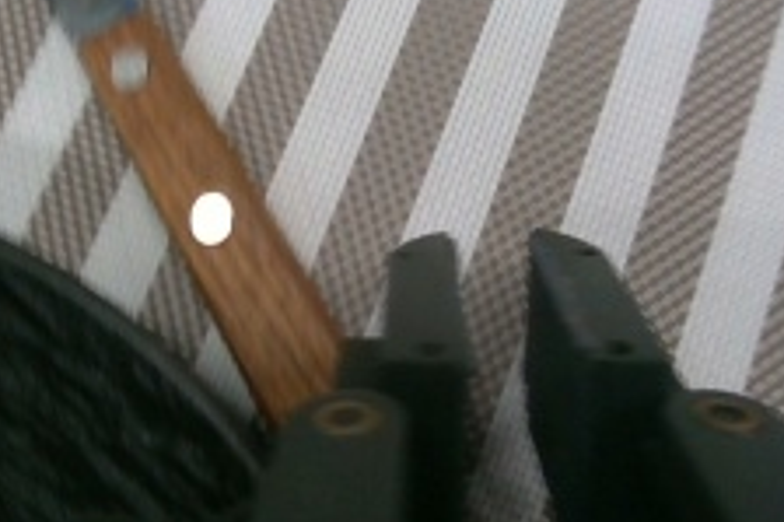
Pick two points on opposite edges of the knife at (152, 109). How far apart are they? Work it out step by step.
Real span ≈ 1.2 cm
Endpoints: (118, 128), (193, 89)
Apparent span = sqrt((193 - 118)^2 + (128 - 89)^2) = 85 px
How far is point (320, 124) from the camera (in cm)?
12.2
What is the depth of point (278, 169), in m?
0.121
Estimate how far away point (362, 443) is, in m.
0.067
